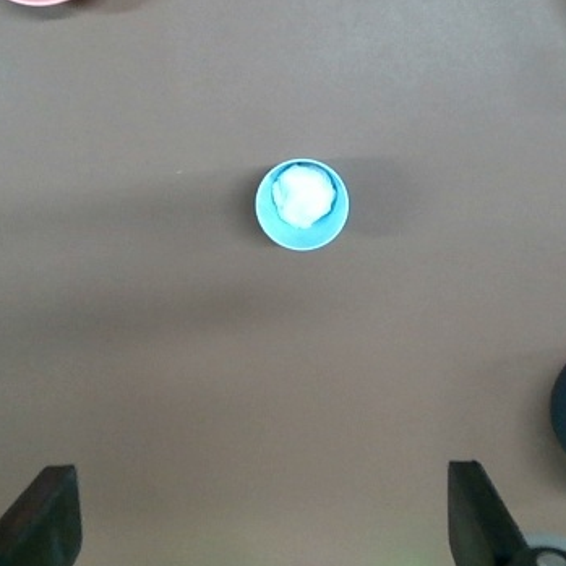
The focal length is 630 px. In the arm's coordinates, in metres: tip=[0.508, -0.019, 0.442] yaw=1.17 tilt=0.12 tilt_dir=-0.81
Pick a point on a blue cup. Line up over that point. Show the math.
Blue cup: pixel (297, 239)
Spot straight below the gripper: (311, 206)
Error right in the picture ≈ -0.012 m
Error up in the picture ≈ -0.027 m
Picture right, in the arm's axes = (cos(yaw), sin(yaw)) = (cos(1.17), sin(1.17)) = (0.390, 0.921)
Picture up, in the arm's axes = (-sin(yaw), cos(yaw)) = (-0.921, 0.390)
Move = error right × picture right + error up × picture up = -0.012 × (0.390, 0.921) + (-0.027) × (-0.921, 0.390) = (0.020, -0.022) m
New position = tip + move = (0.508, -0.019) + (0.020, -0.022) = (0.528, -0.041) m
Length of the move = √(0.020² + (-0.022)²) = 0.030 m
Already lined up (within 0.02 m)? 0.030 ≥ 0.02, so no
